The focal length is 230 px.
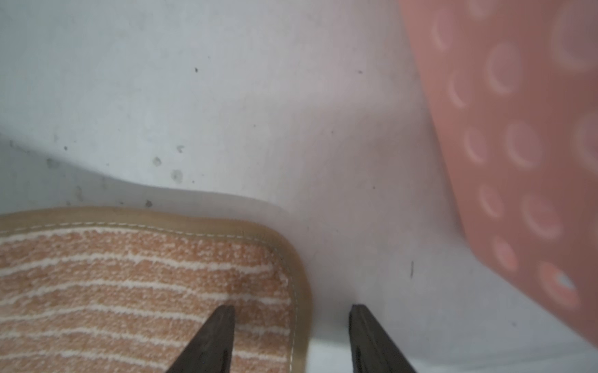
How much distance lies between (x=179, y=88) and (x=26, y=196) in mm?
86

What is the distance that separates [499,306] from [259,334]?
98 millimetres

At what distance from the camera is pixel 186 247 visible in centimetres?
9.4

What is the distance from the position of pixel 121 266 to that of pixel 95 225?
0.020 metres

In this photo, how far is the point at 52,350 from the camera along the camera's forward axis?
0.348 ft

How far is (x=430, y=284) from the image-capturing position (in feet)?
0.306

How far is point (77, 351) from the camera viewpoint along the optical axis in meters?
0.105

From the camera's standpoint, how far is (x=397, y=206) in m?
0.090

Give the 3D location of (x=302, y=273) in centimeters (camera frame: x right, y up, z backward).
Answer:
(0.2, -3.4, -9.6)

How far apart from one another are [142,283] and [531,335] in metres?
0.161

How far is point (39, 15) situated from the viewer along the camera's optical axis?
3.55 inches

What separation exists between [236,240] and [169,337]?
55 millimetres

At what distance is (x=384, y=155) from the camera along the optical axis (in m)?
0.088

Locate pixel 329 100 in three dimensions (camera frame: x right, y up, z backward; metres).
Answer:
(0.011, 0.030, -0.087)

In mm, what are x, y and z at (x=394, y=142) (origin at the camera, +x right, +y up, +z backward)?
(36, 16, -88)

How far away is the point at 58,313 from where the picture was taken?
103mm

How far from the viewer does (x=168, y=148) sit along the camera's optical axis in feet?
0.305
